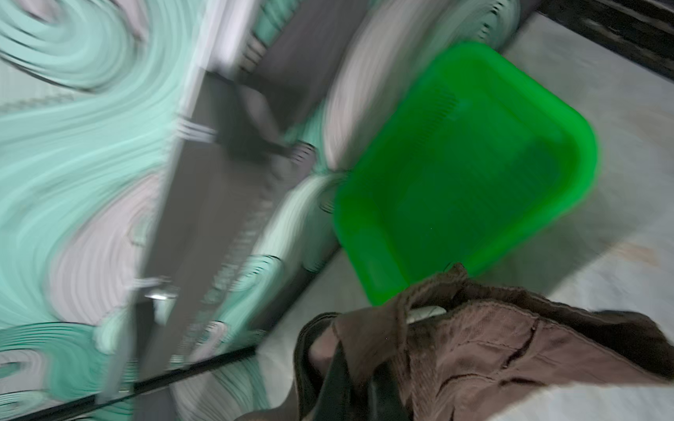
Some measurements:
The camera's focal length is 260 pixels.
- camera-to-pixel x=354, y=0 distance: 294 mm
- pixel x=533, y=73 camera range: 370 mm
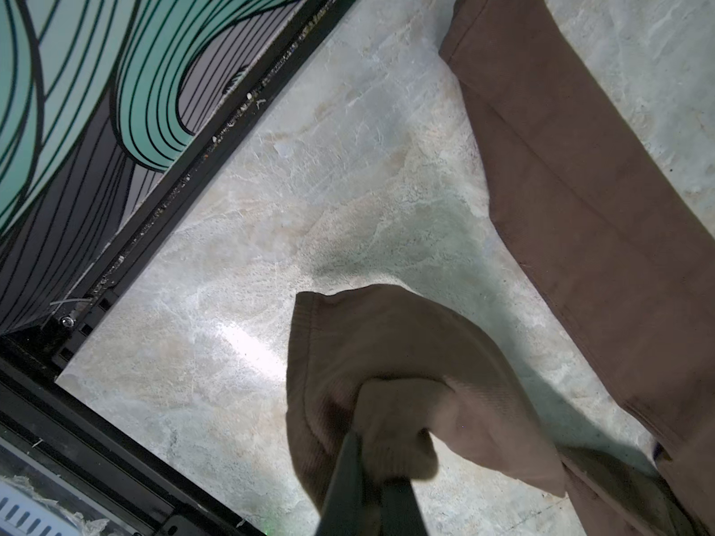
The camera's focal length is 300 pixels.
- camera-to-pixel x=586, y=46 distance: 265 mm
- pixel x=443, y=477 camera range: 306 mm
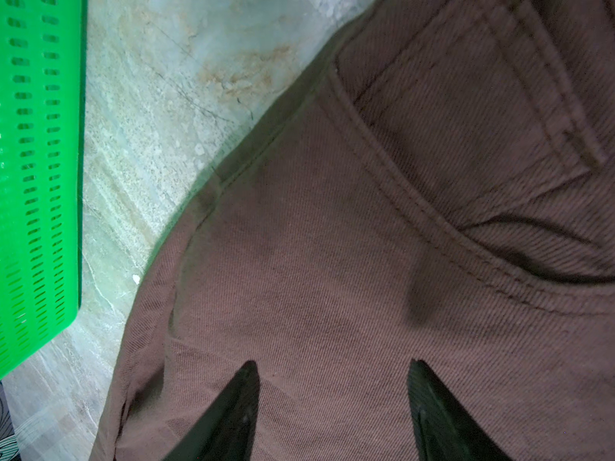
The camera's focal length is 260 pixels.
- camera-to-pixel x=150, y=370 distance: 223 mm
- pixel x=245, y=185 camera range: 116 mm
